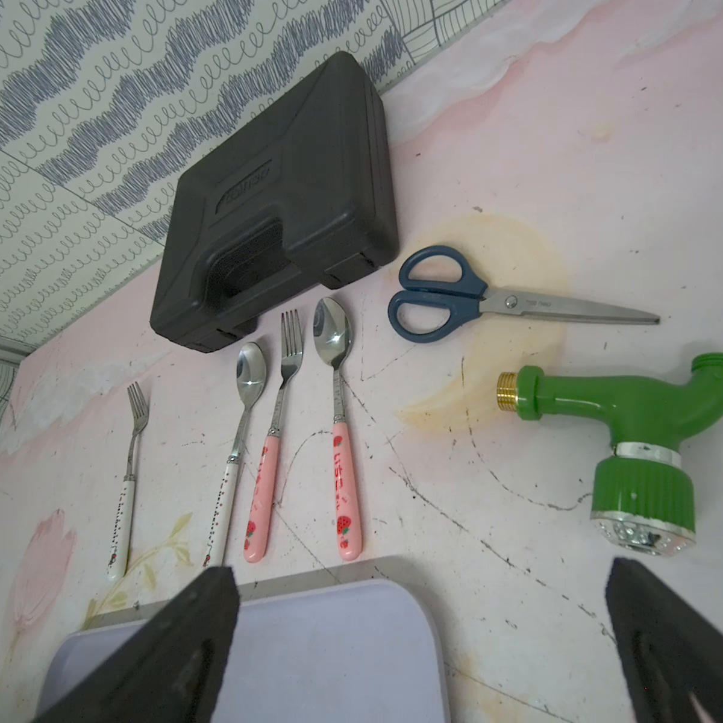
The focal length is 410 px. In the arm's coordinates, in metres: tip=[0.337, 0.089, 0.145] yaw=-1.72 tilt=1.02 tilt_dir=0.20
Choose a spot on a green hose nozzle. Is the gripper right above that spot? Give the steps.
Green hose nozzle: pixel (653, 413)
Going straight down, the gripper lands at: (548, 581)
Error right in the picture ≈ 0.059 m
Error up in the picture ≈ 0.063 m
Picture right, in the arm's axes = (cos(yaw), sin(yaw)) = (cos(-1.72), sin(-1.72)) = (-0.149, -0.989)
Picture up, in the arm's axes = (-sin(yaw), cos(yaw)) = (0.989, -0.149)
Move = error right × picture right + error up × picture up = 0.059 × (-0.149, -0.989) + 0.063 × (0.989, -0.149) = (0.054, -0.068) m
New position = tip + move = (0.337, 0.089) + (0.054, -0.068) = (0.391, 0.021) m
Distance to move = √(0.054² + (-0.068)²) = 0.087 m
Lined up (within 0.02 m)? 0.087 ≥ 0.02, so no
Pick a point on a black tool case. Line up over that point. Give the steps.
Black tool case: pixel (284, 222)
Going straight down, the gripper lands at: (548, 581)
Error right in the picture ≈ -0.148 m
Error up in the picture ≈ 0.222 m
Picture right, in the arm's axes = (cos(yaw), sin(yaw)) = (cos(-1.72), sin(-1.72)) = (-0.149, -0.989)
Picture up, in the arm's axes = (-sin(yaw), cos(yaw)) = (0.989, -0.149)
Move = error right × picture right + error up × picture up = -0.148 × (-0.149, -0.989) + 0.222 × (0.989, -0.149) = (0.242, 0.113) m
New position = tip + move = (0.337, 0.089) + (0.242, 0.113) = (0.579, 0.202) m
Distance to move = √(0.242² + 0.113²) = 0.267 m
Already lined up (within 0.02 m)? 0.267 ≥ 0.02, so no
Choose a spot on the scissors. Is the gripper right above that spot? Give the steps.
Scissors: pixel (464, 297)
Going straight down, the gripper lands at: (548, 581)
Error right in the picture ≈ -0.031 m
Error up in the picture ≈ 0.156 m
Picture right, in the arm's axes = (cos(yaw), sin(yaw)) = (cos(-1.72), sin(-1.72)) = (-0.149, -0.989)
Picture up, in the arm's axes = (-sin(yaw), cos(yaw)) = (0.989, -0.149)
Move = error right × picture right + error up × picture up = -0.031 × (-0.149, -0.989) + 0.156 × (0.989, -0.149) = (0.159, 0.007) m
New position = tip + move = (0.337, 0.089) + (0.159, 0.007) = (0.496, 0.096) m
Distance to move = √(0.159² + 0.007²) = 0.159 m
Lined up (within 0.02 m)? 0.159 ≥ 0.02, so no
